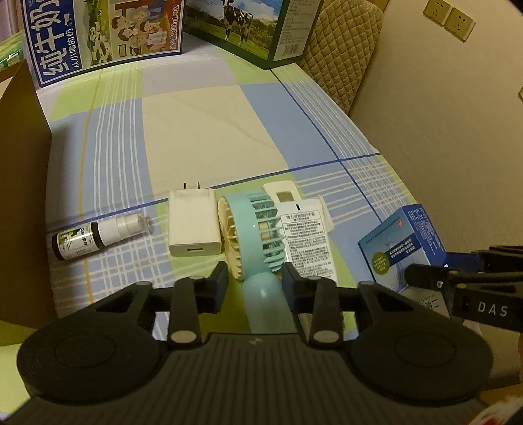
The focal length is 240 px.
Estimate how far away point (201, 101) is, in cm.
30.5
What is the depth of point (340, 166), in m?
0.29
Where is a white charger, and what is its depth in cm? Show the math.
Location: (193, 208)
Edges: (191, 188), (195, 255)
Apparent span = √((195 - 191)² + (255 - 188)²) = 67 px
Actual span ≈ 5.6 cm
Depth = focal length · actual span / apparent span = 240 · 5.6 / 67 = 20.1 cm
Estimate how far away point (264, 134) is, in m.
0.29
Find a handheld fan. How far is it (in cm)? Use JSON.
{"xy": [255, 250], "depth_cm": 15.1}
